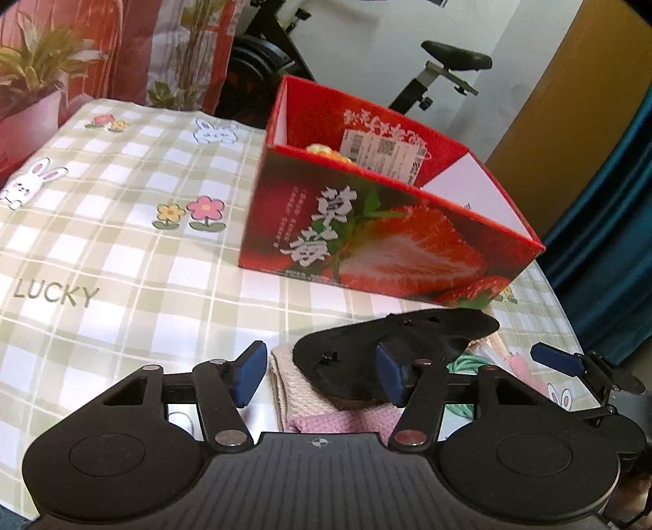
Input: How far is the surface at [189, 99] from where the picture was taken? Measure in cm. Answer in JSON.
Output: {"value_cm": 73.2}
Input: How far into the scene is the surface at [322, 441], counting from the camera? Measure in cm. Answer in JSON.
Output: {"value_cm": 6.0}
Input: is the surface at [556, 106] further away than 100 centimeters from cam
Answer in JSON.
Output: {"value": false}
Input: Farther one, the surface at [208, 233] or the surface at [224, 96]? Answer in JSON.
Output: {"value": "surface at [224, 96]"}
